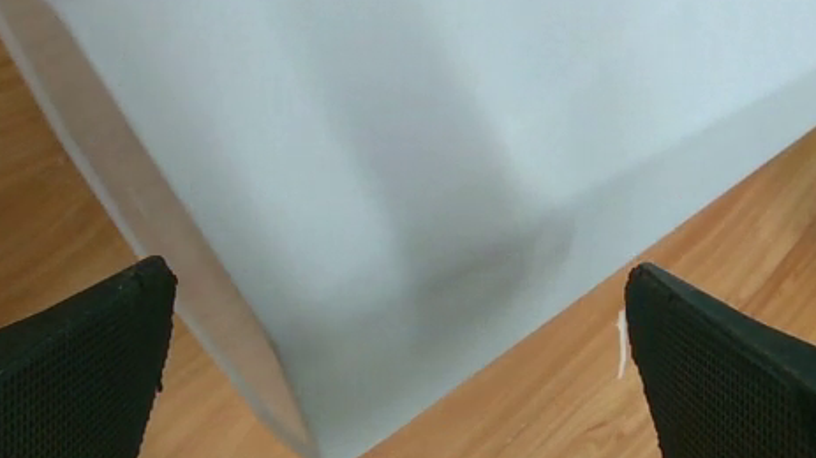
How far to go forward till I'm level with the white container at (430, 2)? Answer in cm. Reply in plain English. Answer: The forward offset of the white container at (430, 2) from the gripper's fingertips along the gripper's pointing direction is 3.1 cm.
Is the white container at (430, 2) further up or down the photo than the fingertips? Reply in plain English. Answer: In the photo, the white container at (430, 2) appears further up.
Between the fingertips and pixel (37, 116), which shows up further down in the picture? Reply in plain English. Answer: In the picture, the fingertips appear further down.
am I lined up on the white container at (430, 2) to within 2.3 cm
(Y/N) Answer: N
